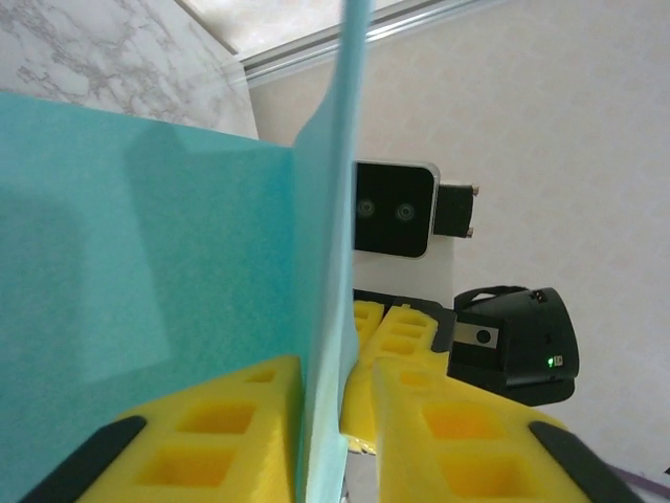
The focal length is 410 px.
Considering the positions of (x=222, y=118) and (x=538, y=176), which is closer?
(x=222, y=118)

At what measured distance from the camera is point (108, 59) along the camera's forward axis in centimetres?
37.8

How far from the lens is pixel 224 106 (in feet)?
1.99

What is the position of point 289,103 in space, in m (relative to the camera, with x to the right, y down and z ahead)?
(-0.082, -0.272, 0.760)

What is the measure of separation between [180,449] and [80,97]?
1.204 feet

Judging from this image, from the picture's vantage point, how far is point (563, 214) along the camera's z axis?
2.072 ft

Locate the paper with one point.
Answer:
[157,262]

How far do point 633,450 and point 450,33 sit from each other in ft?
2.33

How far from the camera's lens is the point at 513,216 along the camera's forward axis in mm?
652

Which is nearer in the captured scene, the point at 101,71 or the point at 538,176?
the point at 101,71

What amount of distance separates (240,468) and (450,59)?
74.1 cm

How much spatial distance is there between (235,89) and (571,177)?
1.796 ft

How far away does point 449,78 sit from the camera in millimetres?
677

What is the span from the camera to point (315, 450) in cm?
8.3

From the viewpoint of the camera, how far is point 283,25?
0.67 m

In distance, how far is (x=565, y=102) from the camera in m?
0.63

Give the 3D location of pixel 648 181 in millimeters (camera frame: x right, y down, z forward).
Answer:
(466, -100, 600)

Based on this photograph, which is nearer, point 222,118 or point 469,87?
point 222,118
